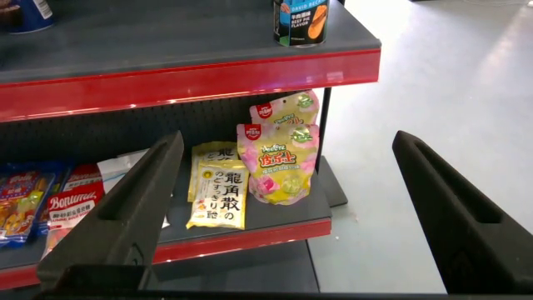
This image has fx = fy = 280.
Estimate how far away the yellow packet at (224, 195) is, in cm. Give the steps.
Actual size ≈ 12.0 cm
Opposite edges: (197, 193), (246, 197)
Size in pixels = sqrt((246 - 197)^2 + (197 - 193)^2) = 49 px
Depth = focal length * actual size / size in pixels = 280 * 12.0 / 49 = 68.6 cm
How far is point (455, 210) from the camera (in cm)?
8.4
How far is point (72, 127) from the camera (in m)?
0.702
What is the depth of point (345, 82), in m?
0.348
